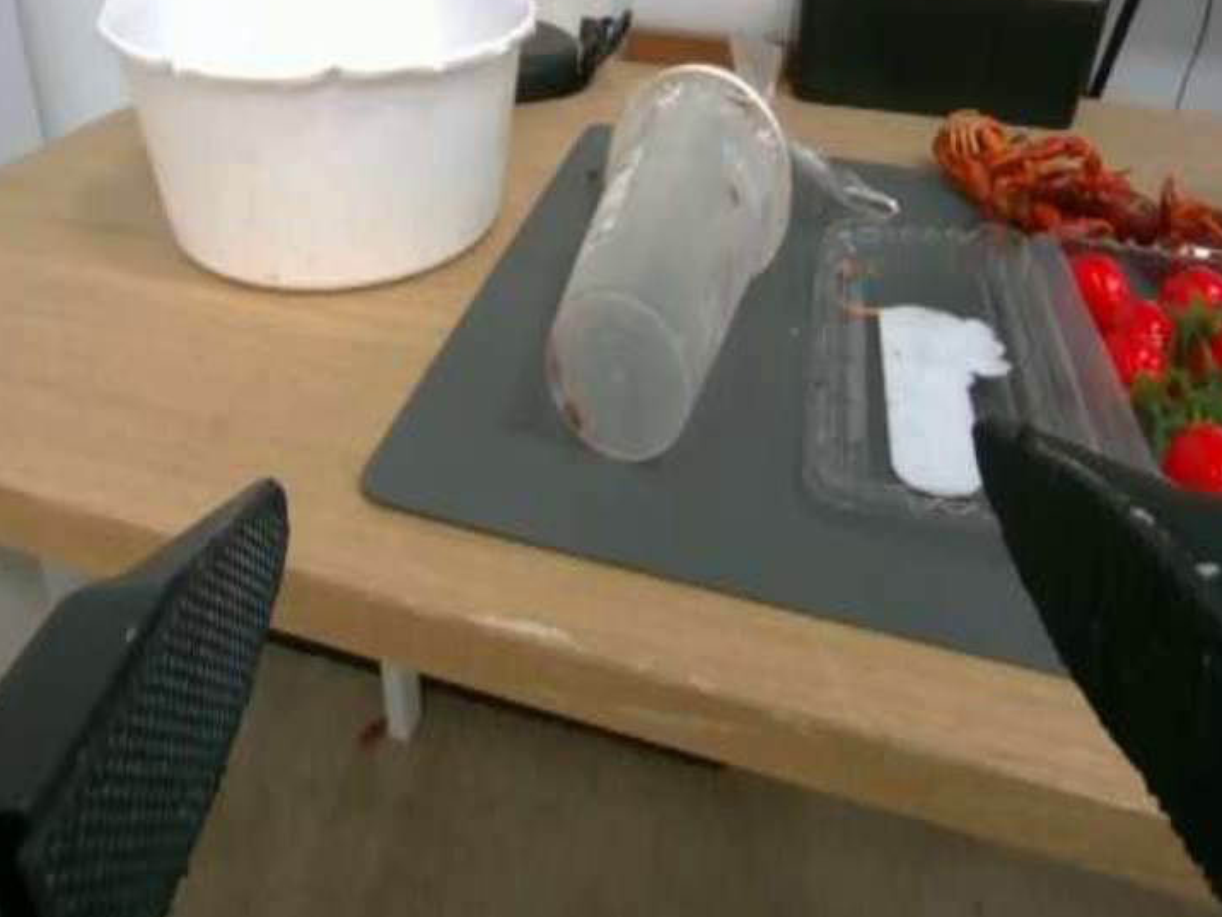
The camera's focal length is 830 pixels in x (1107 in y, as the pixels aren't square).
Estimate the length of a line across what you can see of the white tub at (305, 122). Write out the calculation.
Actual size ≈ 17.9 cm
Opposite edges: (140, 122), (509, 122)
Apparent size = 509 − 140 = 369 px
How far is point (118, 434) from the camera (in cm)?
32.8
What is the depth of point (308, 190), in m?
0.387
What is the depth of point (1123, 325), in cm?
36.9
